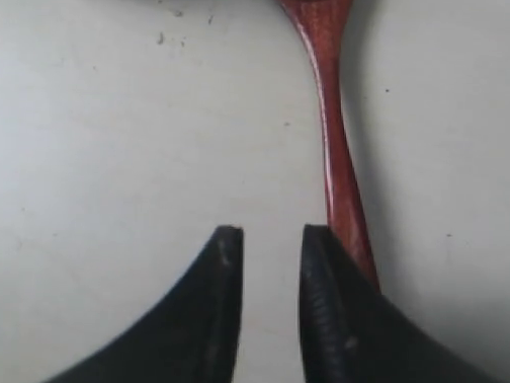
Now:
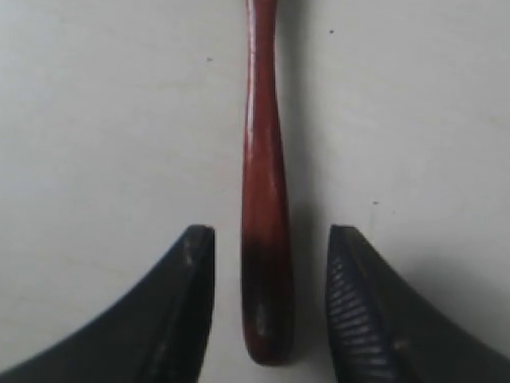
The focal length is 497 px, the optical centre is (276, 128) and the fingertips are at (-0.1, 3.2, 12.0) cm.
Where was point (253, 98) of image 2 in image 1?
[328, 149]
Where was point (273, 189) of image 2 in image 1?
[355, 225]
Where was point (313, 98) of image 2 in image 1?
[379, 148]
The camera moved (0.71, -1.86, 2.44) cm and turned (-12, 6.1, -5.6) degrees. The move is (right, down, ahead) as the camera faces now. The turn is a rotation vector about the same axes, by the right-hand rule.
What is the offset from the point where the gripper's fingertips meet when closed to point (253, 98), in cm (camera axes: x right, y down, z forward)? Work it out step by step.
Match in image 1: (328, 149)
Lens distortion: small
Without the rotation = (328, 149) rotated by (12, -6.1, 5.6) degrees = (278, 47)
Parallax in y = 47 - 98 = -51 px
Pixels from centre = 47 - 128 = -81 px
Depth = (focal length * move down - pixels from centre * move ahead) / parallax = (497 * (-1.86) - (-81) * 2.44) / (-51) = (-924.42 - (-197.64)) / (-51) = -726.78 / (-51) = 14.3 cm
Right of the camera = (x - centre x) * depth / focal length = (253 - 276) * 14.3 / 497 = -0.7 cm
Down from the camera = (y - centre y) * depth / focal length = (98 - 128) * 14.3 / 497 = -0.9 cm
Offset = (right, down, depth) - fingertips = (-0.7, -0.9, 14.3) - (-0.1, 3.2, 12.0) = (-0.6, -4.1, 2.3) cm
Would the fingertips close on that exact spot? no
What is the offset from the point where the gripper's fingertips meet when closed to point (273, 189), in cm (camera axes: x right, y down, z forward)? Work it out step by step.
Match in image 1: (355, 225)
Lens distortion: small
Without the rotation = (355, 225) rotated by (12, -6.1, 5.6) degrees = (296, 124)
Parallax in y = 124 - 189 = -65 px
Pixels from centre = 124 - 128 = -4 px
Depth = (focal length * move down - pixels from centre * move ahead) / parallax = (497 * (-1.86) - (-4) * 2.44) / (-65) = (-924.42 - (-9.76)) / (-65) = -914.66 / (-65) = 14.1 cm
Right of the camera = (x - centre x) * depth / focal length = (273 - 276) * 14.1 / 497 = -0.1 cm
Down from the camera = (y - centre y) * depth / focal length = (189 - 128) * 14.1 / 497 = 1.7 cm
Offset = (right, down, depth) - fingertips = (-0.1, 1.7, 14.1) - (-0.1, 3.2, 12.0) = (0.0, -1.5, 2.1) cm
Would the fingertips close on that exact spot? no
